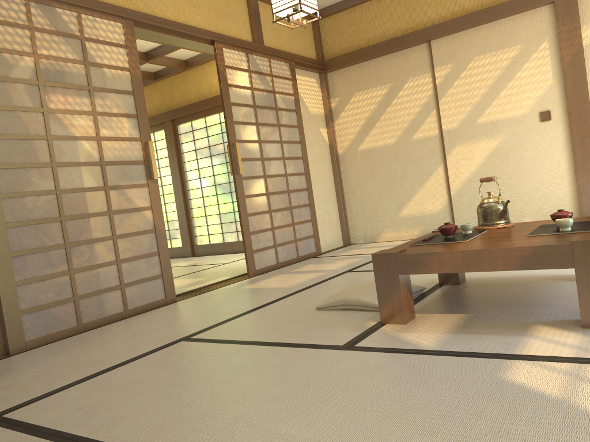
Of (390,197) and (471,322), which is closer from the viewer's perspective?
(471,322)

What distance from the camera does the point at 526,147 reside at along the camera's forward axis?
5329 millimetres

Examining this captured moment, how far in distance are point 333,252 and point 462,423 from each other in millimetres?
4548

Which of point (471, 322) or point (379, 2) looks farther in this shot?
point (379, 2)

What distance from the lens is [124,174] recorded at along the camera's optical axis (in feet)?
12.6

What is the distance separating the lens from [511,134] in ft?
17.7

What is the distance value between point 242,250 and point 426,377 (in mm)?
6051

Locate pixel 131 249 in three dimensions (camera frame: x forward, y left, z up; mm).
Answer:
(3819, 1225, -213)

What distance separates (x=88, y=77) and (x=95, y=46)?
0.27 m

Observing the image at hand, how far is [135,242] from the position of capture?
386cm

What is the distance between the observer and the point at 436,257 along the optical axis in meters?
2.32

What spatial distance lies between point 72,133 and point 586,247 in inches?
124

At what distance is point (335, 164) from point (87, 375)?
466cm

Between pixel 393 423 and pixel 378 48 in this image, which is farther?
pixel 378 48

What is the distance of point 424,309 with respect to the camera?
8.79 feet

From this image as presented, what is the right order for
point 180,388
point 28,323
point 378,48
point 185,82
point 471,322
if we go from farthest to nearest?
point 185,82 → point 378,48 → point 28,323 → point 471,322 → point 180,388

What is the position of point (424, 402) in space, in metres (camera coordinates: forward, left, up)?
(1.55, -0.39, -0.55)

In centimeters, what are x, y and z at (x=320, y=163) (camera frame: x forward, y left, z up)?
(635, -32, 71)

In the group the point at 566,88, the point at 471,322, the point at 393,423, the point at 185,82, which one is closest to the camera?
the point at 393,423

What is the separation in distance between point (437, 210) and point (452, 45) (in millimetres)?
1854

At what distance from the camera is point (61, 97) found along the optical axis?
3475 millimetres

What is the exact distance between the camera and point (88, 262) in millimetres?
3522

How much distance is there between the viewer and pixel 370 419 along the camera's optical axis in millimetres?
1485
